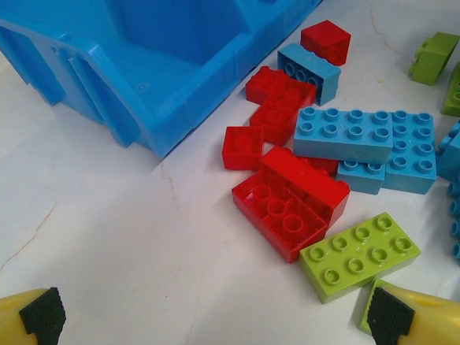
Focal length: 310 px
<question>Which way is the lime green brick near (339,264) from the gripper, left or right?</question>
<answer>Should be right.</answer>
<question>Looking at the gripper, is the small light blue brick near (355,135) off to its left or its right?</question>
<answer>The small light blue brick near (355,135)? right.</answer>
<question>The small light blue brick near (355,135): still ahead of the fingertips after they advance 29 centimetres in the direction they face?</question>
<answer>Nope</answer>
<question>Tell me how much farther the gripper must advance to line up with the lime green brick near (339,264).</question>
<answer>Around 7.9 centimetres to go.</answer>
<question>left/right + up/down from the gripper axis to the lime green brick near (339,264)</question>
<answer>It's 7.7 centimetres right and 5.0 centimetres down in the gripper's frame.</answer>
